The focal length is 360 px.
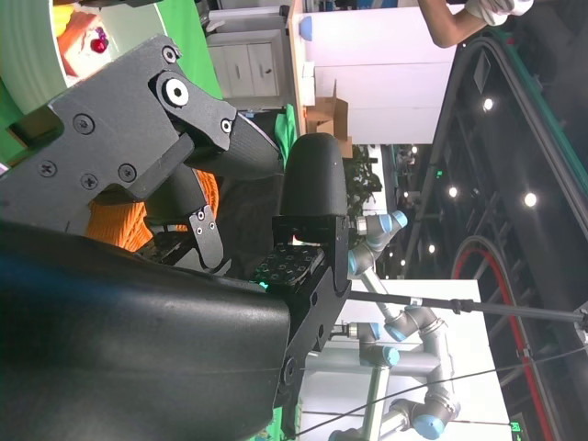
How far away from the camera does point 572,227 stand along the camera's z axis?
3.32 meters

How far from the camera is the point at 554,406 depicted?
11.631 feet

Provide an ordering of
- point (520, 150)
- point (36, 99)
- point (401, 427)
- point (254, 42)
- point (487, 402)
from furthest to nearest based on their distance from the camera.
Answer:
point (520, 150) → point (254, 42) → point (487, 402) → point (401, 427) → point (36, 99)

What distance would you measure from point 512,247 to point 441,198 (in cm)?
166.0

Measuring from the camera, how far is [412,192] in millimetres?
6126

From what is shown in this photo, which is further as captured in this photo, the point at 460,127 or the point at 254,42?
the point at 460,127

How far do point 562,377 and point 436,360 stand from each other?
2.81 m

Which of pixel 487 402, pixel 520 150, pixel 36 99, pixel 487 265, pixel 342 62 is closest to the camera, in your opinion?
pixel 36 99

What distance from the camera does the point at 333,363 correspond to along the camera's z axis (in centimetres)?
172.9

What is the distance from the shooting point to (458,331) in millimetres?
2023

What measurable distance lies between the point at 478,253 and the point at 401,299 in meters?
5.55

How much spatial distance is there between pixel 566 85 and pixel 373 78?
2.35 metres

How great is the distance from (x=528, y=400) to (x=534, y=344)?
68.2 cm

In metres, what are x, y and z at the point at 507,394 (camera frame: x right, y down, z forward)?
(2.639, 2.215, 4.471)

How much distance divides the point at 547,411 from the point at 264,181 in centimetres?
403.1

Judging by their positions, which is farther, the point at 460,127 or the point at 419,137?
the point at 460,127

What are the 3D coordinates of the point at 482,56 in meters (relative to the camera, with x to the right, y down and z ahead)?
(2.622, -2.329, 5.045)

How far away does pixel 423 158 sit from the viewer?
6.10 meters

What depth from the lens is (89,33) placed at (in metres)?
0.36

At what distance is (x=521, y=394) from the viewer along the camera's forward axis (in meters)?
4.17

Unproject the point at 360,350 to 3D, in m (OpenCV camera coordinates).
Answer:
(0.271, 0.576, 1.569)

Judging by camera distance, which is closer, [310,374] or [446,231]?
[310,374]

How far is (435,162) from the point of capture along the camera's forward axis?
6.09 m
